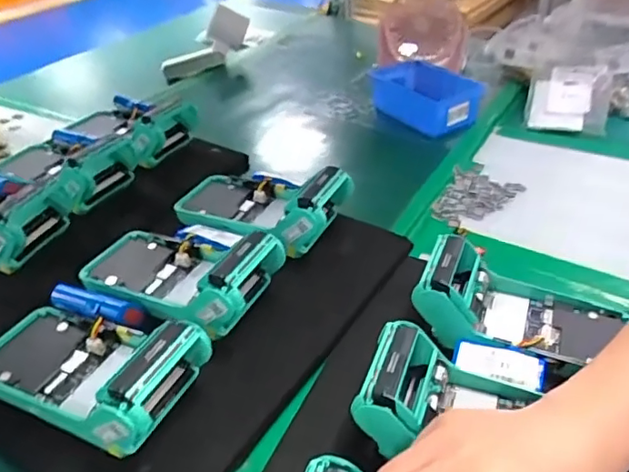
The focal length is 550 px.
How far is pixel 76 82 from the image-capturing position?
1.53m

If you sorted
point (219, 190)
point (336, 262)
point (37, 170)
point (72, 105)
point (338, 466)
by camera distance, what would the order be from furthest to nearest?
point (72, 105)
point (37, 170)
point (219, 190)
point (336, 262)
point (338, 466)

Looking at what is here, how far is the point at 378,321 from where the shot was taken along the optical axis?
18.83 inches

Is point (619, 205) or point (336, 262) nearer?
point (336, 262)

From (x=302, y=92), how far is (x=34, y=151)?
0.40 meters

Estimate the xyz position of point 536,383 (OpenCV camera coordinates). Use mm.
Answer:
(159, 105, 378)

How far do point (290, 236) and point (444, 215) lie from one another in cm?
19.4

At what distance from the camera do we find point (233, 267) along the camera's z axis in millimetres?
407

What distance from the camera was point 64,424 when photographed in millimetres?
373

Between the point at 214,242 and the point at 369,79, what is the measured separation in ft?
1.46

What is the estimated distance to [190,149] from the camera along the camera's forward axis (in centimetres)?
70.1

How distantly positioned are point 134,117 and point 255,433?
1.568ft

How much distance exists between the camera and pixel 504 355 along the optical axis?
1.296 feet

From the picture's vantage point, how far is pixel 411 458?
0.903ft

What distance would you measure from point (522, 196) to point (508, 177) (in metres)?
0.04

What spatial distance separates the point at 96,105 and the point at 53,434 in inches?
54.10

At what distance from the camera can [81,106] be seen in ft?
5.22

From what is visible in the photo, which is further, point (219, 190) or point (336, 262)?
point (219, 190)

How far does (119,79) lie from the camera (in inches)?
59.86

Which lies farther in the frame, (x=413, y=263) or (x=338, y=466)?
(x=413, y=263)

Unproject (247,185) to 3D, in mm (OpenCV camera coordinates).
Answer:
(-70, -54, 588)

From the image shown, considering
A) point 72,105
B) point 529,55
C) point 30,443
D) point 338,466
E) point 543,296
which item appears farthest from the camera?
point 72,105

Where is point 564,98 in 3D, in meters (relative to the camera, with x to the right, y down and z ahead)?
(0.378, -0.208, 0.805)
